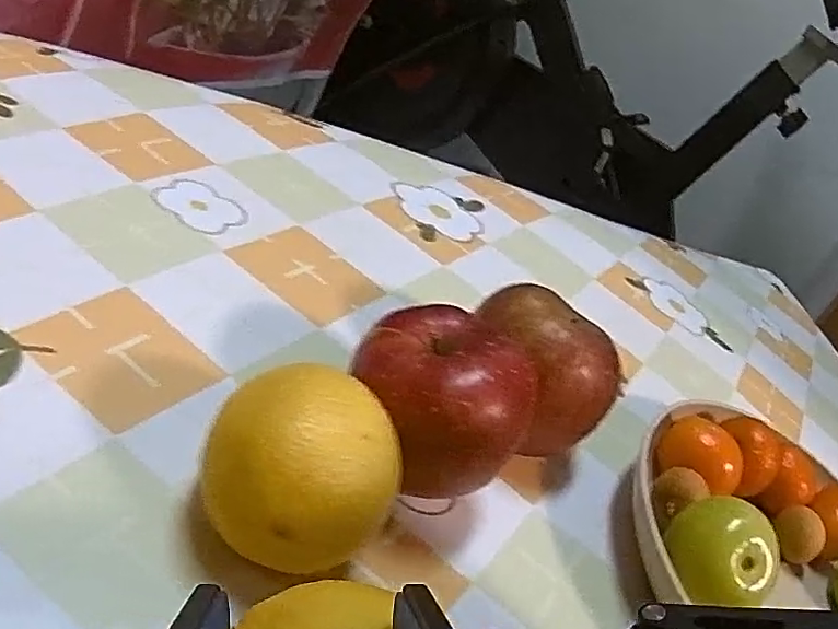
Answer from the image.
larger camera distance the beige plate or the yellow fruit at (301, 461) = The beige plate.
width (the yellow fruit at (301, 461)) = 5.3 cm.
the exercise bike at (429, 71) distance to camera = 134.2 cm.
